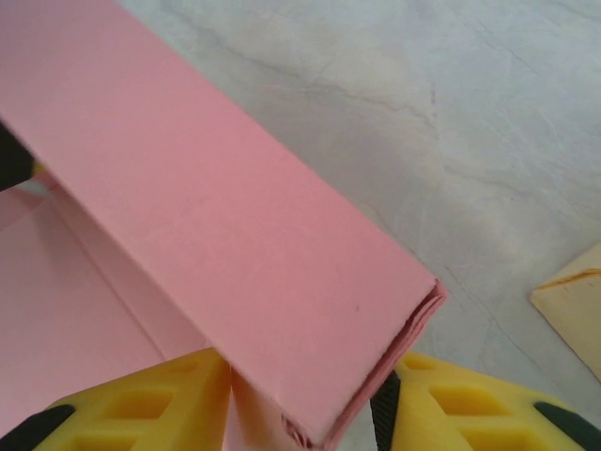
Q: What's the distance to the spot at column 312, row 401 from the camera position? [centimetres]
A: 6.3cm
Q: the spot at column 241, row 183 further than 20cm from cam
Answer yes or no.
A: no
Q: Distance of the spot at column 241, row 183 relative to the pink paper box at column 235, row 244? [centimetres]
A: 1.4cm
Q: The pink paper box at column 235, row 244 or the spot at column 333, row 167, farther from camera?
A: the spot at column 333, row 167
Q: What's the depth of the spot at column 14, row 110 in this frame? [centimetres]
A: 8.3cm
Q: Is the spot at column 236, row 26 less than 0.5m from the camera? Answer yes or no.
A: yes
